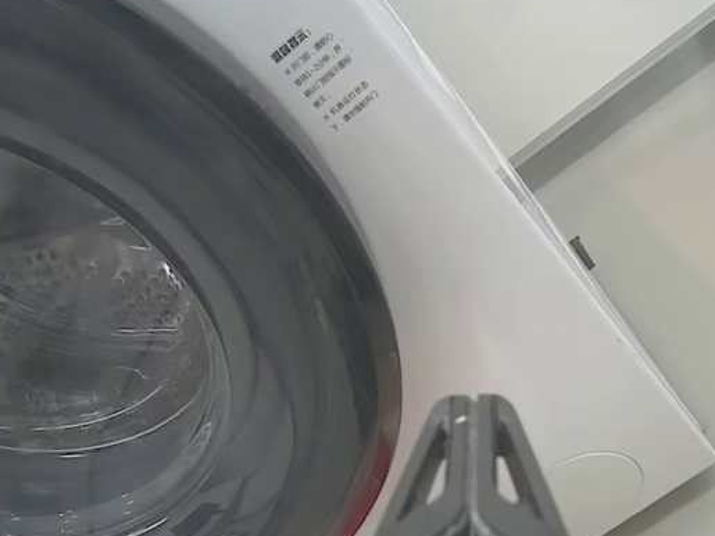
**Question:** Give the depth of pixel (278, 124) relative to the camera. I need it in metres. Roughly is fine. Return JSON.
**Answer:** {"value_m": 0.37}

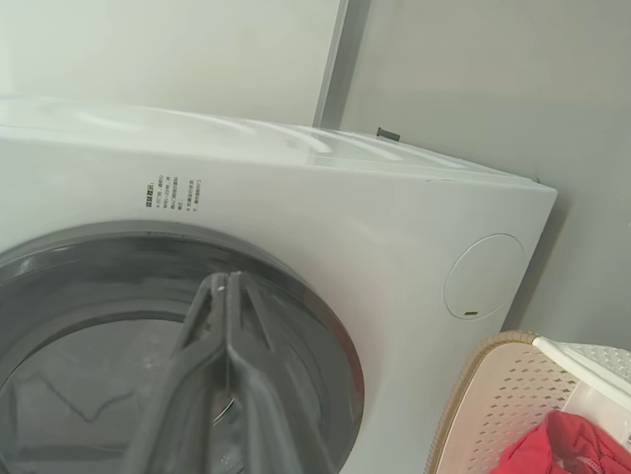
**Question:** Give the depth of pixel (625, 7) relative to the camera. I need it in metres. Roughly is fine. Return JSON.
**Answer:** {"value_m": 0.51}

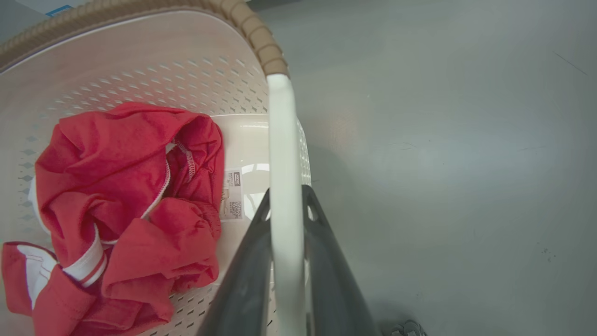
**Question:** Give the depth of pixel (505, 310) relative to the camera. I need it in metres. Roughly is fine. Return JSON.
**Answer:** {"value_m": 0.19}

